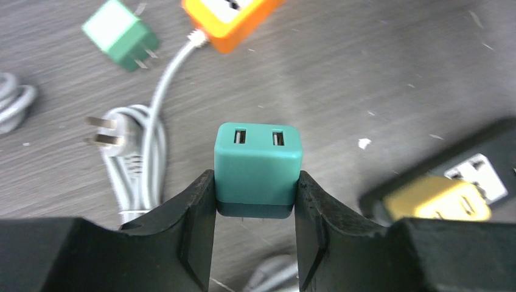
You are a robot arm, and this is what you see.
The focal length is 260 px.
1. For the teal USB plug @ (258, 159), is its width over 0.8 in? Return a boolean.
true
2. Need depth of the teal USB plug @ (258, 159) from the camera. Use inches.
~4.5 in
